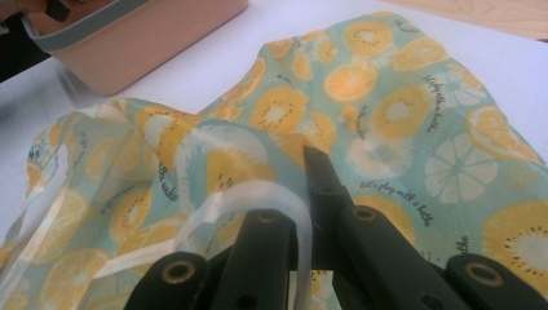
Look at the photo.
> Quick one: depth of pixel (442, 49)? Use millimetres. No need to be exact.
229 millimetres
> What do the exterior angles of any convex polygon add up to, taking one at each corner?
They always add up to 360 degrees.
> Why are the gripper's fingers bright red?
They aren't red; the gripper's fingers are black.
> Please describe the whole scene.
A thin, crumpled piece of material with a printed fruit pattern lies spread over a white surface, with the dark fingers of a gripper reaching in over it from the bottom. Behind it at the top left is a pinkish container with a grey rim, and a strip of light wood-coloured surface shows at the top right.
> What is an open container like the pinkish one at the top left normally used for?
Holding or storing small items
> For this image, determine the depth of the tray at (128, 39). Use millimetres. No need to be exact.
318 millimetres
